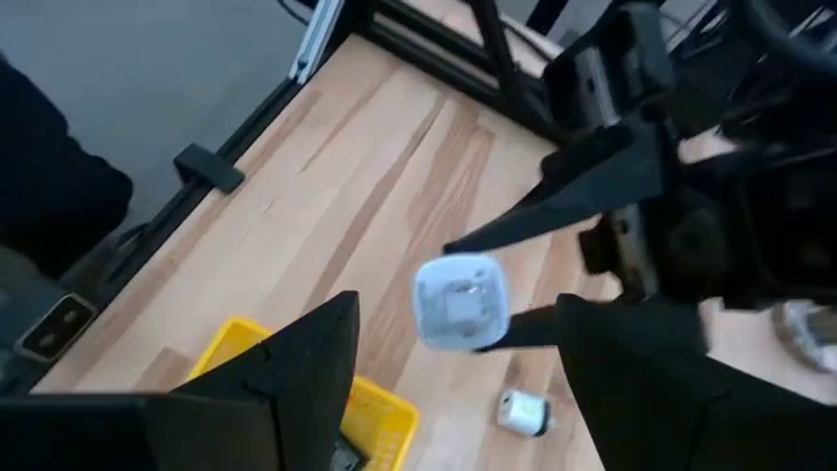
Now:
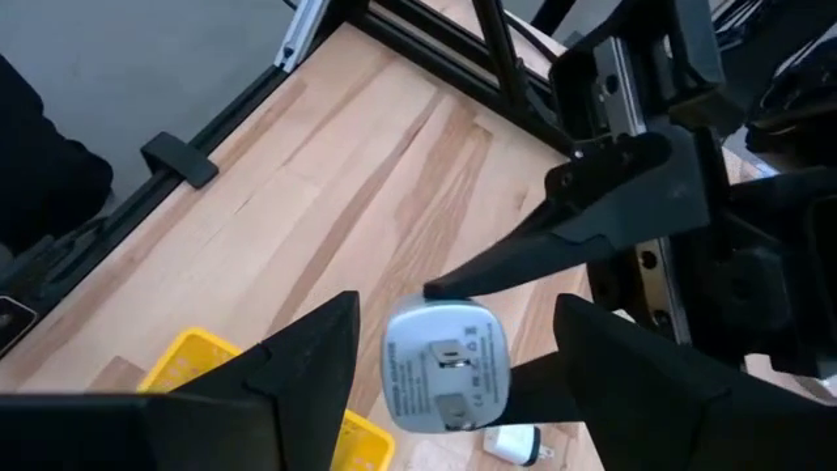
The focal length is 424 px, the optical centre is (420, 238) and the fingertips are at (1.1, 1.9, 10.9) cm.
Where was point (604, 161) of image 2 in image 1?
[583, 147]
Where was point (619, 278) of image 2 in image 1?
[602, 243]
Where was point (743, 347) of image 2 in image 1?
[700, 290]
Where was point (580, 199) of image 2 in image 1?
[564, 178]
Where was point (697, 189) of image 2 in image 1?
[655, 167]
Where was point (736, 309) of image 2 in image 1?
[691, 259]
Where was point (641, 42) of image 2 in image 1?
[612, 52]
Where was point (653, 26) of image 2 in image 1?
[620, 40]
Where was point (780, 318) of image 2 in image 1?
[723, 264]
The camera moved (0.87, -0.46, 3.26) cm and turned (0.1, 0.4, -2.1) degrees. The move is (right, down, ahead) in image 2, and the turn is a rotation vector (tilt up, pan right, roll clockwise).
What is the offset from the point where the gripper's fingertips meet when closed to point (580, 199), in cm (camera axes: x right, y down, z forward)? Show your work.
Match in image 1: (564, 178)
Lens distortion: small, but there's too little parallax to triangulate reliably
Estimated depth ≈ 13.6 cm
Right of the camera = (x − centre x) × depth / focal length = (580 − 420) × 13.6 / 424 = 5.1 cm
Down from the camera = (y − centre y) × depth / focal length = (199 − 238) × 13.6 / 424 = -1.3 cm
Offset = (right, down, depth) − fingertips = (5.1, -1.3, 13.6) − (1.1, 1.9, 10.9) = (4.0, -3.2, 2.7) cm
Would closing now pinch that exact spot? no
